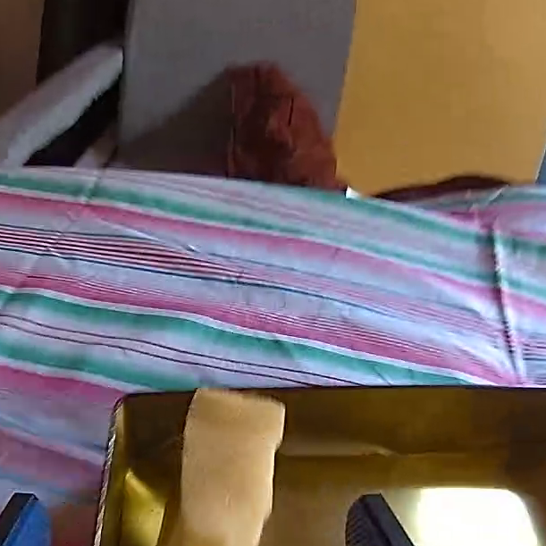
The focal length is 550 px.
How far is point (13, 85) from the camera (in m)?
1.197
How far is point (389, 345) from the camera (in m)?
0.344
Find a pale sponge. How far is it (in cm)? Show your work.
Pixel: (235, 430)
Endpoints: (181, 487), (272, 502)
Size in pixels = √((272 − 181)² + (502 − 487)²) = 92 px
Actual size ≈ 3.5 cm
Distance from the camera = focal length × actual size ÷ size in pixels = 550 × 3.5 ÷ 92 = 20.9 cm
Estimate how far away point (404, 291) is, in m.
0.382
